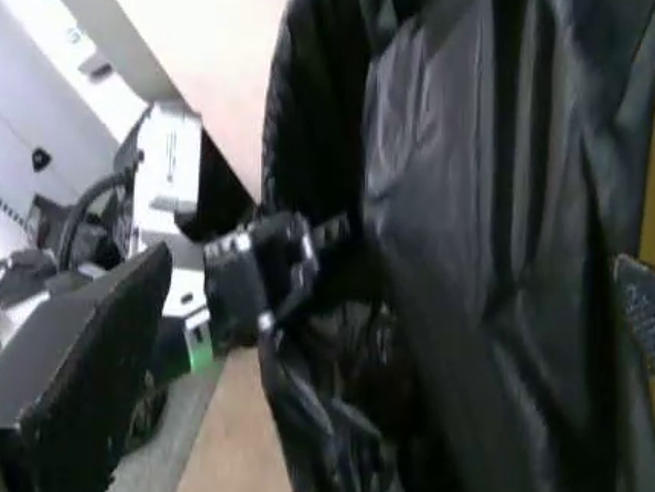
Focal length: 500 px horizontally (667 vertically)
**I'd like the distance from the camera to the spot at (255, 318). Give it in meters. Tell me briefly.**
The spot at (255, 318) is at a depth of 0.30 meters.

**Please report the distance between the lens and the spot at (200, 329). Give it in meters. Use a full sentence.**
The spot at (200, 329) has a depth from the camera of 0.29 meters.

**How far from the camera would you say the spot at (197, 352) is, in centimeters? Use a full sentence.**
The z-distance from the camera to the spot at (197, 352) is 29 centimeters.

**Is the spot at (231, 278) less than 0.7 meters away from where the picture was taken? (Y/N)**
Y

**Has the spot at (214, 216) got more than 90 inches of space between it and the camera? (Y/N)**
N

